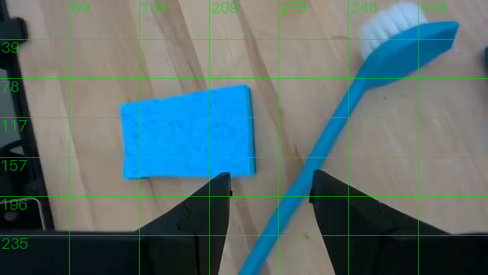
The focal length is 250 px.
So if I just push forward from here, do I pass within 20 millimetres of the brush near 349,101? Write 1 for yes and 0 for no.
0
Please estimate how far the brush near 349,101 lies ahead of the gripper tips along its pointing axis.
~49 millimetres
